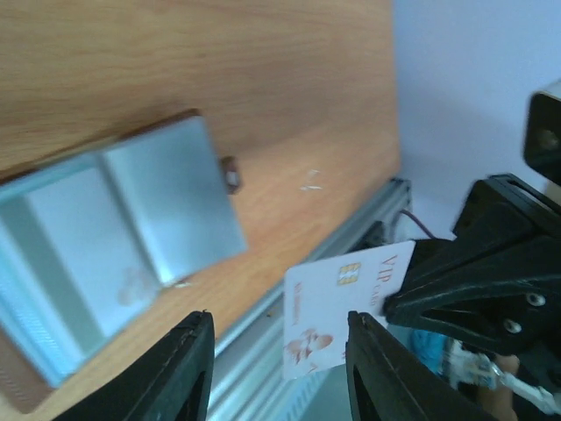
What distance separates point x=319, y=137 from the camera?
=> 0.396 m
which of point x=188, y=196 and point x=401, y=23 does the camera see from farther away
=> point x=401, y=23
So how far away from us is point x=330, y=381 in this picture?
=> 0.448 m
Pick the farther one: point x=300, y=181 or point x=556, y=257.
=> point x=300, y=181
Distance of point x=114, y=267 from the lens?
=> 0.185 m
